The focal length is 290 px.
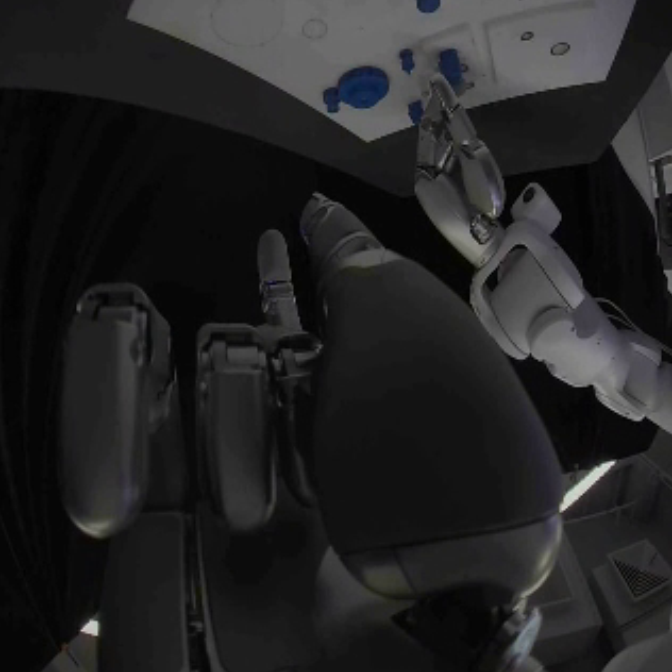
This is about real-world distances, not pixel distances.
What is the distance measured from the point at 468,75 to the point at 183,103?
0.346 metres

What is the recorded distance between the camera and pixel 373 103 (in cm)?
29.7

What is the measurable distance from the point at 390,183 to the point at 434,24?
1.768 feet

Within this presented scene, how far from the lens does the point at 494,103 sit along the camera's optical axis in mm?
317

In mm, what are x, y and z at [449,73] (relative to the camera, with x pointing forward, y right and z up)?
(221, 115, 209)

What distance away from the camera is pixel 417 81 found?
0.280m

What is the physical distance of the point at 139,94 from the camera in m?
0.230

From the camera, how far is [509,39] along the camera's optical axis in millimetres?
186

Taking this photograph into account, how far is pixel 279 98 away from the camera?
305 millimetres

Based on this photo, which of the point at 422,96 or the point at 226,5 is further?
the point at 422,96

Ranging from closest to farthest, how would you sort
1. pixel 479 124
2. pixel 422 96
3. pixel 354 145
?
pixel 422 96
pixel 479 124
pixel 354 145

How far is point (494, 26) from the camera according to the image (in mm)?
176

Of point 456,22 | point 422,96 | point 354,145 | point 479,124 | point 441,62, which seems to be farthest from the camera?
point 354,145

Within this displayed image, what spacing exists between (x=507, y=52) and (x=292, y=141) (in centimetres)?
34.1

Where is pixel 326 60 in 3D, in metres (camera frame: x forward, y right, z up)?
(0.240, -0.011, 0.229)

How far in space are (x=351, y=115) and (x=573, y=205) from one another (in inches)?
46.82

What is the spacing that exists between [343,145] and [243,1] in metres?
0.332

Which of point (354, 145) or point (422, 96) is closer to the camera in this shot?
point (422, 96)

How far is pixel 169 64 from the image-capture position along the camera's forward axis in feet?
0.668

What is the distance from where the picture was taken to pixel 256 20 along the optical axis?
0.175 m

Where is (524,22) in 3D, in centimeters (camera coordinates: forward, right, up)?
(16.1, 17.7, 22.8)

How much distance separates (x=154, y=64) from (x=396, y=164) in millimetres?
504

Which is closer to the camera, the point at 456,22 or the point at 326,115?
the point at 456,22
